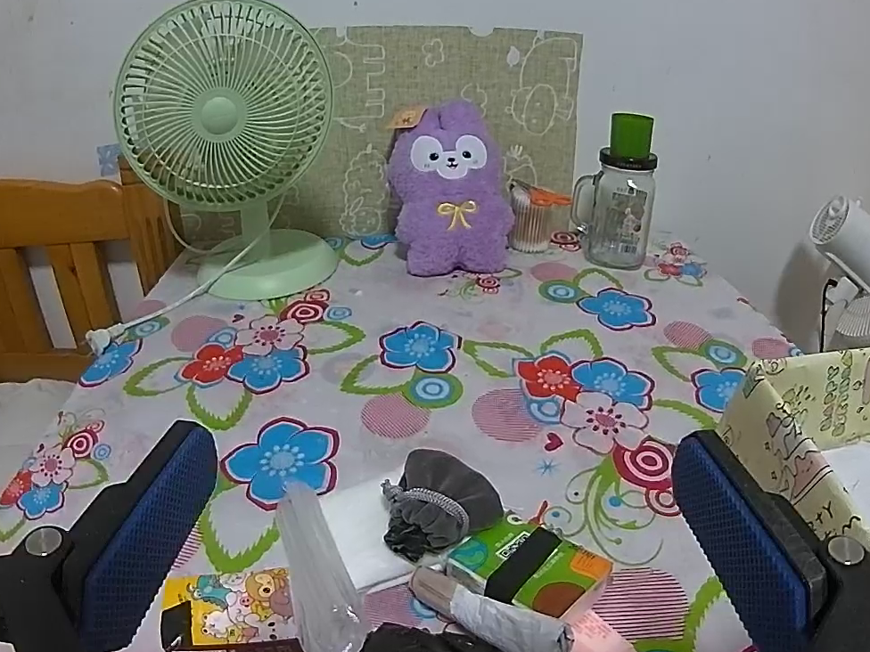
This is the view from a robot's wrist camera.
<question>How far is the grey drawstring pouch near <443, 501> located from the green desk fan near <225, 86>?</question>
<answer>Roughly 39.3cm</answer>
<question>If you stretched a string from the purple plush toy near <443, 171> straight to the yellow cartoon-printed carton near <815, 387>, how long would it be?</question>
<answer>Roughly 45.8cm</answer>
<question>Ignore everything else; how wide is the purple plush toy?</question>
<answer>Roughly 12.8cm</answer>
<question>Which one is farther, camera-wise: the green desk fan or the purple plush toy?</question>
<answer>The purple plush toy</answer>
